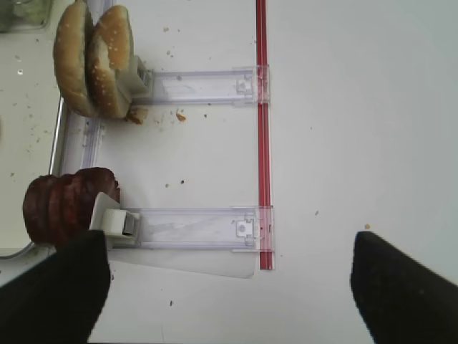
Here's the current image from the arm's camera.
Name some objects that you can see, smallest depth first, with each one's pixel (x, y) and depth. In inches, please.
- sesame burger bun: [75, 26]; 10.1 in
- sesame burger bun: [109, 52]; 10.5 in
- red strip: [265, 258]; 11.5 in
- white plastic pusher: [240, 229]; 11.8 in
- clear plastic dispenser rail: [237, 87]; 13.5 in
- metal tray: [33, 115]; 13.5 in
- clear plastic container: [15, 15]; 14.3 in

